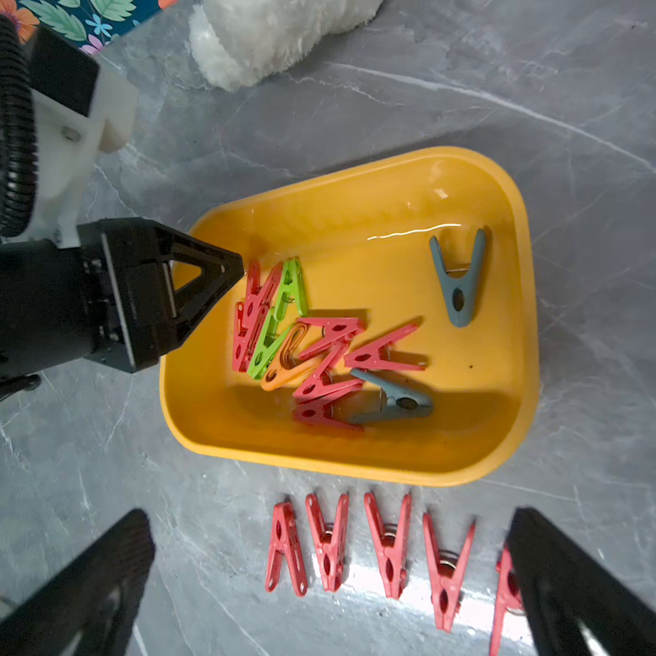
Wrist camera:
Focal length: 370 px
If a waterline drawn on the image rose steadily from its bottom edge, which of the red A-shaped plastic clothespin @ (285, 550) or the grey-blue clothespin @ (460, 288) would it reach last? the grey-blue clothespin
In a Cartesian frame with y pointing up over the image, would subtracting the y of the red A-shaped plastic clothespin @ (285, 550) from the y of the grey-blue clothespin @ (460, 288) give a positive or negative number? positive
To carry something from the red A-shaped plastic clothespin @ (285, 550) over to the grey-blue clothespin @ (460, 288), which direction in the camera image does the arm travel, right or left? right
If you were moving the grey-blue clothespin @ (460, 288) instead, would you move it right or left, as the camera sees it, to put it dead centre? left
